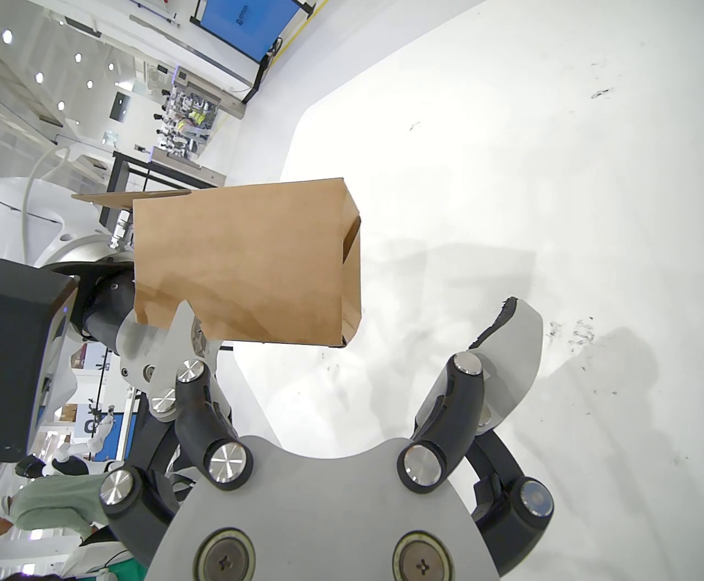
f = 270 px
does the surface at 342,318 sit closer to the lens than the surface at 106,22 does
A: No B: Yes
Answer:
B
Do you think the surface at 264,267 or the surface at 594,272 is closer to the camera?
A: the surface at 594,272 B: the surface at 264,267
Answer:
B
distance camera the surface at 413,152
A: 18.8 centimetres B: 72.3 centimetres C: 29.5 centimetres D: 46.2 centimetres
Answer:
C
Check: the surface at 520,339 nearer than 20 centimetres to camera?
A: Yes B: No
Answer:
A
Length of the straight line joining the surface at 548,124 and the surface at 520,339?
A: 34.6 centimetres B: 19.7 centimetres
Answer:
B
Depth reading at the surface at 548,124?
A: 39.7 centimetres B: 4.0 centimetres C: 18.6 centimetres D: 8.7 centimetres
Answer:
C
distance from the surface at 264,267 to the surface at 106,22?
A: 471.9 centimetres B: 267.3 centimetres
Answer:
A
